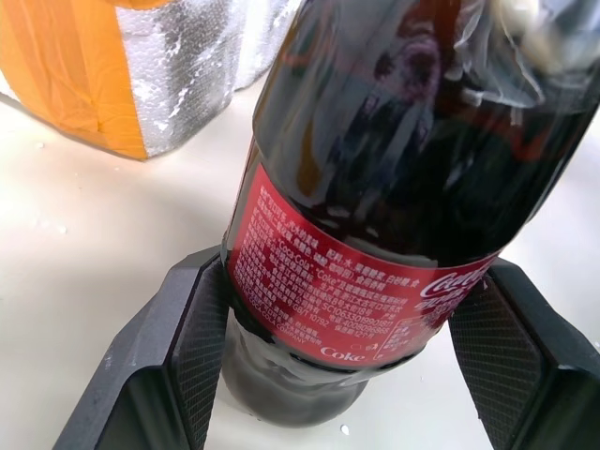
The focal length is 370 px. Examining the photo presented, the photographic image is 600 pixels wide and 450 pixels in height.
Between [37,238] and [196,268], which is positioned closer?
[196,268]

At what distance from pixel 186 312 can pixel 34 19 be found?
0.408ft

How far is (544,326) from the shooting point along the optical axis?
0.209ft

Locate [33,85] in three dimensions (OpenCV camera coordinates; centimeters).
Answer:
(-10.9, -5.8, 15.0)

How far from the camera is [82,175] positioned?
162mm

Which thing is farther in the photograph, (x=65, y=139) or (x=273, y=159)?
(x=65, y=139)

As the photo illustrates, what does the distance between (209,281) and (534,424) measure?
2.53 inches

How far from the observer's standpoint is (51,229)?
0.468ft

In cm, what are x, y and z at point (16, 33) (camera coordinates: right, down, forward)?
(-10.1, -7.0, 13.1)

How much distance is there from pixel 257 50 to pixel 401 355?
0.19 m

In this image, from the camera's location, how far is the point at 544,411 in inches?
2.40

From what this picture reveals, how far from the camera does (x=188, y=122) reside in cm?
18.2

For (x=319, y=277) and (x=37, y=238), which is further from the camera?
(x=37, y=238)

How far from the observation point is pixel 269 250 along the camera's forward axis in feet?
0.21

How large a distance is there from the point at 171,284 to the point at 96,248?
88 millimetres

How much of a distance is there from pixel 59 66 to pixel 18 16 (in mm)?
18

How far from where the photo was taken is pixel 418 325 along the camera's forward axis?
0.07 m

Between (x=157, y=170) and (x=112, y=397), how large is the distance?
13.6 centimetres

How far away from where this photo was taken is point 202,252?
0.280ft

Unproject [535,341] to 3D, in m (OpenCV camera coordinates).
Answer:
(0.040, 0.019, 0.062)

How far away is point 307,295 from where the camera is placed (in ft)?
0.21
